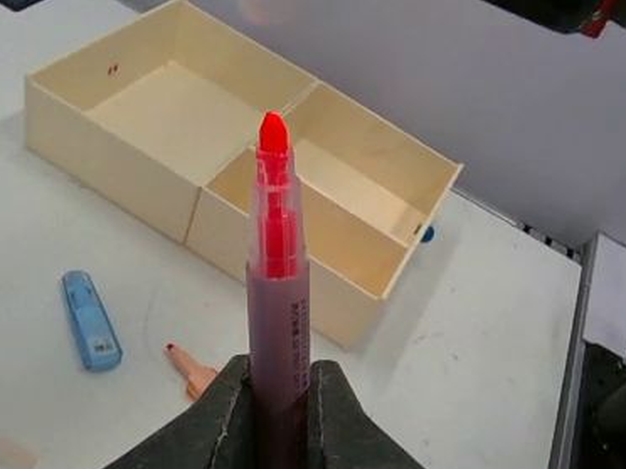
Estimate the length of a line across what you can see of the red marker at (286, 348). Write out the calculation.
Real size ≈ 1.1 cm
Edges: (249, 349), (310, 348)
Apparent size = √((310 − 249)² + (349 − 348)²) = 61 px
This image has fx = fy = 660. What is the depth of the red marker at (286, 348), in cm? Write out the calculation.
Depth = focal length × real size / apparent size = 660 × 1.1 / 61 = 11.9 cm
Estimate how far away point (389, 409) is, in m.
0.533
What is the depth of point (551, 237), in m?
0.808
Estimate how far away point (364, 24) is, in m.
0.727
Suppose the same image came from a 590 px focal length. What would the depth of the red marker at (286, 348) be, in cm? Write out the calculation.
Depth = focal length × real size / apparent size = 590 × 1.1 / 61 = 10.6 cm
